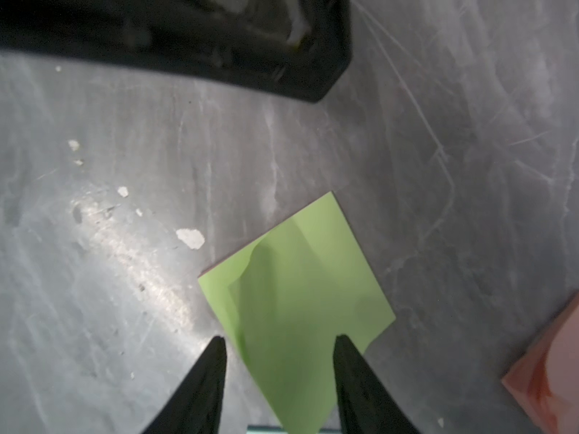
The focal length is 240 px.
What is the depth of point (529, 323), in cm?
14.9
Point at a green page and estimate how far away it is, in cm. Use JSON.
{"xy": [295, 291], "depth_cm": 12.5}
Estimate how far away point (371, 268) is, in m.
0.132
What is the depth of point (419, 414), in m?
0.142
